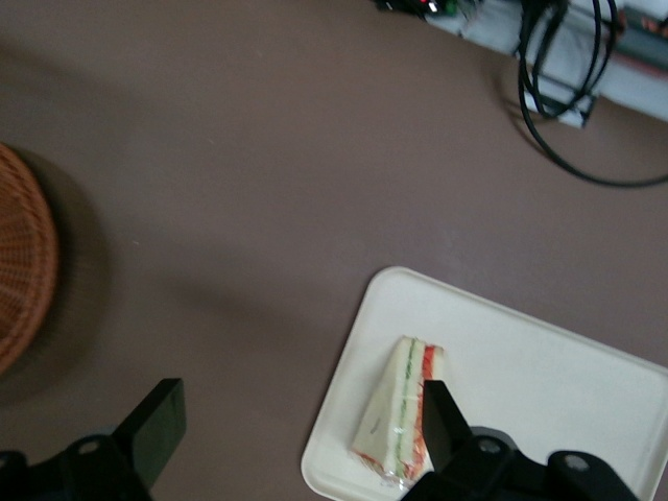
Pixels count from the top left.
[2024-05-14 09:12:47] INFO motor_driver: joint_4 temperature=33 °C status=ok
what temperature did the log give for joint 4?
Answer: the log gave 33 °C for joint 4.
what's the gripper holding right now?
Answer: nothing, the jaws are apart
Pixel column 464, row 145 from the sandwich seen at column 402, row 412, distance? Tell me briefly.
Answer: Just about 295 millimeters.
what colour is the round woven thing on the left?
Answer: reddish brown
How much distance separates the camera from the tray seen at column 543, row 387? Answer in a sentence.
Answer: It's about 451 millimeters away.
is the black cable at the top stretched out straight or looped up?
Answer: it's looped up in loose coils, with one end trailing off to the right.
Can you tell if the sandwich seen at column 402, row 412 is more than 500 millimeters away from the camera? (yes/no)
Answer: no
